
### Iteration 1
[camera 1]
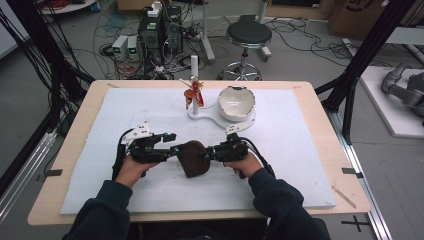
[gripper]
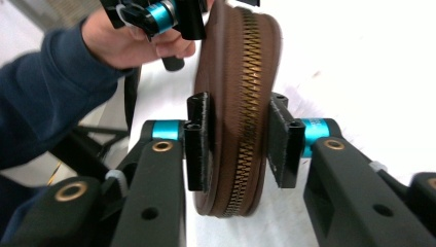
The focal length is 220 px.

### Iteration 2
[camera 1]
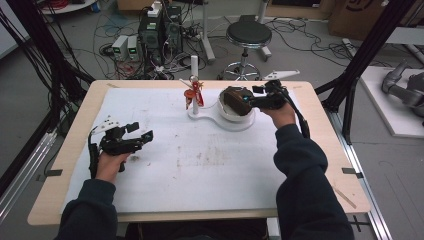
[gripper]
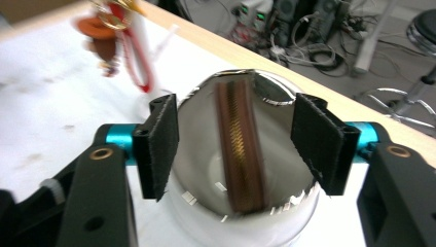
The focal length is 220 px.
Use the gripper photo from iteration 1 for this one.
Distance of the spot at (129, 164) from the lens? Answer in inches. About 3.0 in.
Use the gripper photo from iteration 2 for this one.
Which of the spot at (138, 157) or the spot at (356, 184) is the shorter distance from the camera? The spot at (138, 157).
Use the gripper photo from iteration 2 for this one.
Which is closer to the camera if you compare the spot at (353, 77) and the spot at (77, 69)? The spot at (77, 69).
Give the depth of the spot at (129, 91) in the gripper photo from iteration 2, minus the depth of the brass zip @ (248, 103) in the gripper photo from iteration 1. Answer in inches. 9.4 in.
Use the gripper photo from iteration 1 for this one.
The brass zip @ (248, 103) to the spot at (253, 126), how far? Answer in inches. About 0.4 in.
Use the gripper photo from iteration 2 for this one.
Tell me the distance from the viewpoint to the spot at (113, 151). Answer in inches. About 2.8 in.
